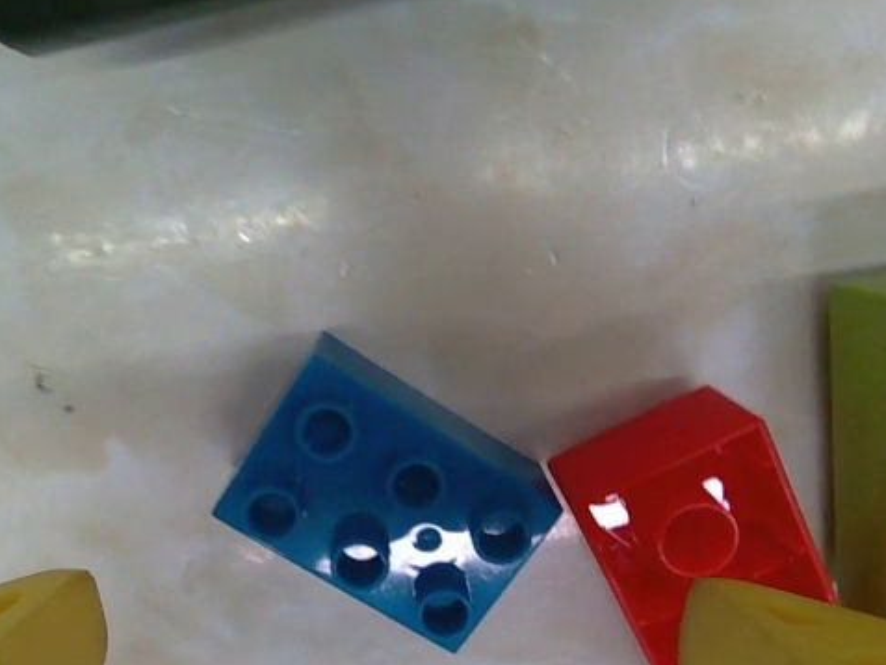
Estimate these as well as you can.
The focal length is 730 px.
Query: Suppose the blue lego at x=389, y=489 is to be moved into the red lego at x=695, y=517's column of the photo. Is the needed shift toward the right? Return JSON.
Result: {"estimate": "yes"}
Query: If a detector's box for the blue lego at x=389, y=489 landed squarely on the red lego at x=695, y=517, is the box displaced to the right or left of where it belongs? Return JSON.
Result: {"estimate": "right"}
